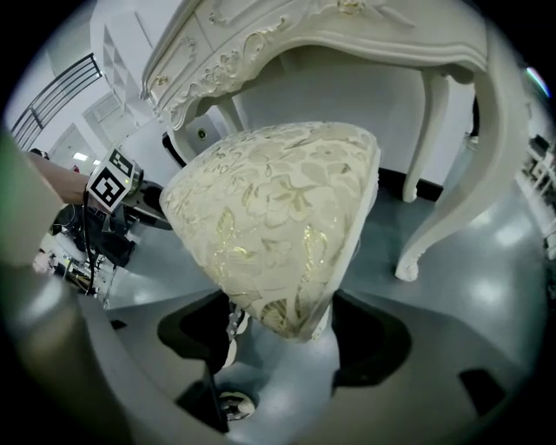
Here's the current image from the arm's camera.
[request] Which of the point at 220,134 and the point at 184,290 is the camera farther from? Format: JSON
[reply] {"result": "point at 220,134"}
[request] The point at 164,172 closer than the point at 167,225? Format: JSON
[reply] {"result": false}
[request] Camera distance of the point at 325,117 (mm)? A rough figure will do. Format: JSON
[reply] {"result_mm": 485}
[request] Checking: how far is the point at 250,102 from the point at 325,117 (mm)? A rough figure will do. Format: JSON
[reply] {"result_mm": 411}
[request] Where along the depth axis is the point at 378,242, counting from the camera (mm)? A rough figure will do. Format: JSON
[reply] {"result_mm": 444}
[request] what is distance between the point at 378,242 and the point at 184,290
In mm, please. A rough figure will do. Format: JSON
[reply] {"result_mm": 914}
